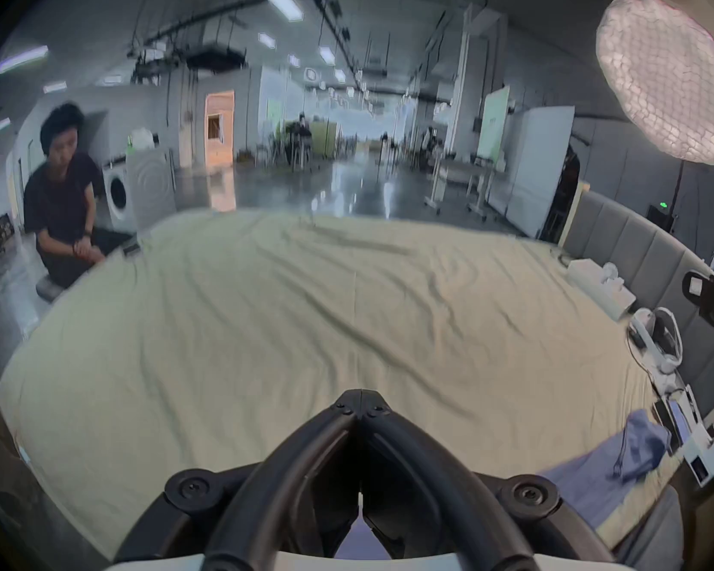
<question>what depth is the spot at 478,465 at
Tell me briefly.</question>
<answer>About 22.7 centimeters from the camera.</answer>
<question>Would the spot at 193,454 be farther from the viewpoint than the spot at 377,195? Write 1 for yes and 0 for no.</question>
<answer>0</answer>
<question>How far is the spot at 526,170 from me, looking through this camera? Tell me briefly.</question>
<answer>Approximately 259.5 centimeters.</answer>
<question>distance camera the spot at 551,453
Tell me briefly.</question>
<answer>I'd estimate 22.0 centimeters.</answer>
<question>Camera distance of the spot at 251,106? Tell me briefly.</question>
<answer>517.2 centimeters.</answer>
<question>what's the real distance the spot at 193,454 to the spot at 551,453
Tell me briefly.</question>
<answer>It's about 48.4 centimeters.</answer>
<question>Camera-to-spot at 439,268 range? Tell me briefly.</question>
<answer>Somewhere near 64.1 centimeters.</answer>
